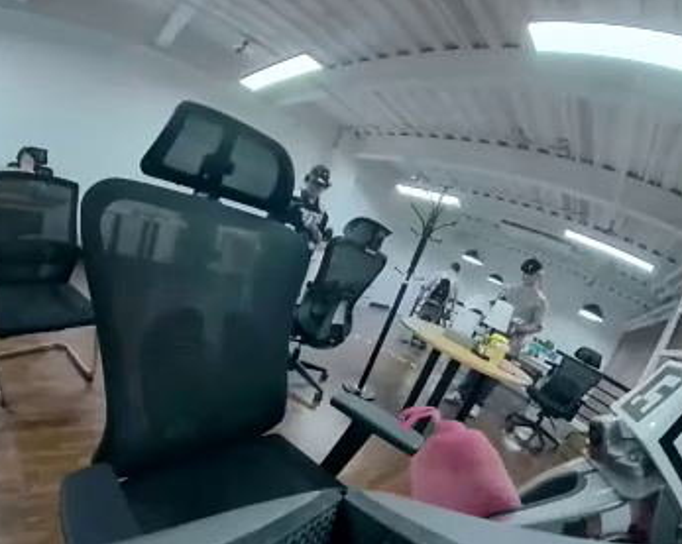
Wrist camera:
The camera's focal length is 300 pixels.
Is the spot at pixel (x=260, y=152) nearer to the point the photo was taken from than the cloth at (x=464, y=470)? No
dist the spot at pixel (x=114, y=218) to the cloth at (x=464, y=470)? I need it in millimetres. My estimate is 577 mm.
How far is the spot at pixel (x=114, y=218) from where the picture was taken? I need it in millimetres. Its depth is about 432 mm.
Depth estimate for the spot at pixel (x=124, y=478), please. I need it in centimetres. About 41 cm.
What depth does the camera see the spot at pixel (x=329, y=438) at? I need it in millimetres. The camera is 1515 mm from the spot at pixel (x=329, y=438).
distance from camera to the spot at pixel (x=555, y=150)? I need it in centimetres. About 279 cm from the camera.
